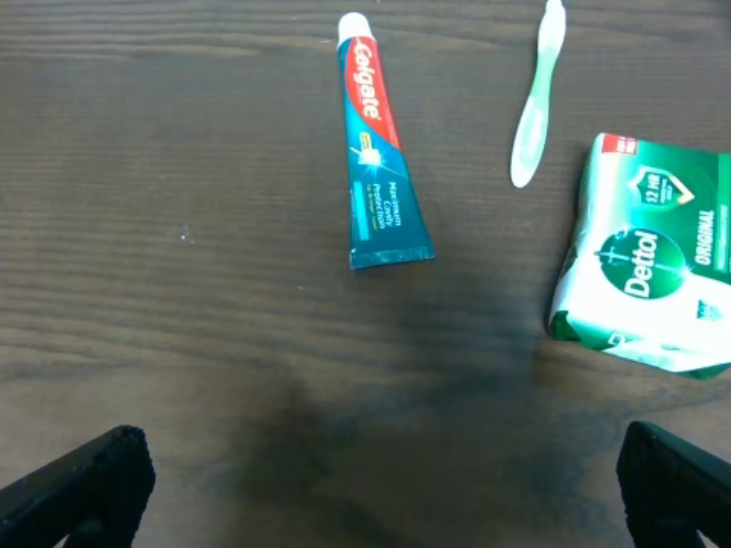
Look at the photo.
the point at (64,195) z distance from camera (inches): 9.4
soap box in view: Yes
